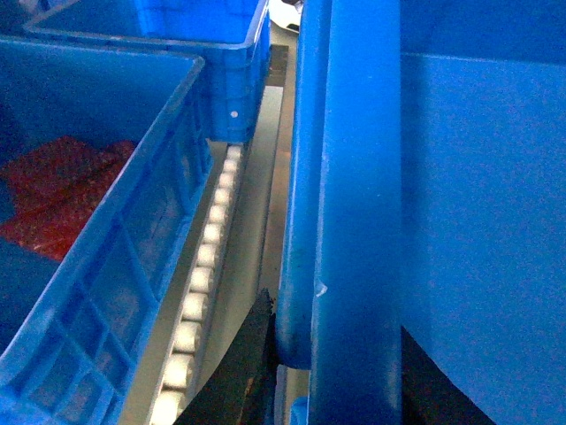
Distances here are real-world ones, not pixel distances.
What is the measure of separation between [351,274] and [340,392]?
0.069 ft

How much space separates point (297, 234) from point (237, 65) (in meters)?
0.46

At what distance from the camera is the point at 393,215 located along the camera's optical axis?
68 millimetres

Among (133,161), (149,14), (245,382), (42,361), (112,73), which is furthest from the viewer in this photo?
(149,14)

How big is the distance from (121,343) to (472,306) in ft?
0.91

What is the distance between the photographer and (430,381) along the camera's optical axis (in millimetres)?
65

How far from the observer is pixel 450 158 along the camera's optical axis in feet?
0.83

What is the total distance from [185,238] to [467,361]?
0.33 meters

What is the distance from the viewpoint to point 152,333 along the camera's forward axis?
384 millimetres

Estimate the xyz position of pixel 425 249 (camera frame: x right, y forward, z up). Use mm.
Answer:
(89, 233, -19)

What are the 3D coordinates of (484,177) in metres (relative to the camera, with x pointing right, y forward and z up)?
(0.135, 0.246, 0.029)

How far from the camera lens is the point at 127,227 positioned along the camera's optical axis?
29.4 centimetres

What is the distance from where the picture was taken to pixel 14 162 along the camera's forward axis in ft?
1.60

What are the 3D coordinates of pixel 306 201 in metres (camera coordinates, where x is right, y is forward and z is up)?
(0.004, 0.079, 0.004)

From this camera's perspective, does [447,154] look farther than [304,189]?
Yes

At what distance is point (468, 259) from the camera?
230mm

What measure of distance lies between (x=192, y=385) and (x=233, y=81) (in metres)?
0.38

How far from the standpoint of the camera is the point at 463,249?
0.763 feet

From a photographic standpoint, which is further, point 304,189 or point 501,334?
point 501,334

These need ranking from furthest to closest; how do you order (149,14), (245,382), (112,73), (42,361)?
(149,14)
(112,73)
(42,361)
(245,382)

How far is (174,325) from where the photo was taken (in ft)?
1.27

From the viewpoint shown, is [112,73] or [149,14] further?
[149,14]

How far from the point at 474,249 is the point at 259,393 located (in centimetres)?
20.9
